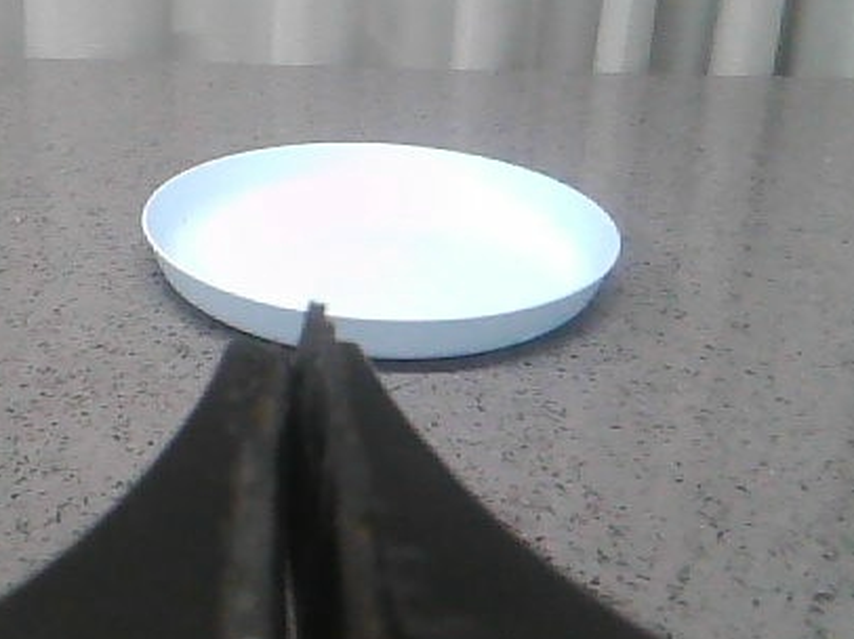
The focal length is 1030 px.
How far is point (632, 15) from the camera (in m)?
0.738
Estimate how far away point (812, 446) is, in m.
0.298
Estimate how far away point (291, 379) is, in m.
0.116
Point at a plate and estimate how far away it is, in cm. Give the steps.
Location: (434, 253)
Opposite edges: (143, 226), (607, 272)
Size in pixels = sqrt((607 - 143)^2 + (272 - 226)^2) = 466 px
Real size ≈ 17.5 cm
Depth = focal length * real size / size in pixels = 1030 * 17.5 / 466 = 38.7 cm
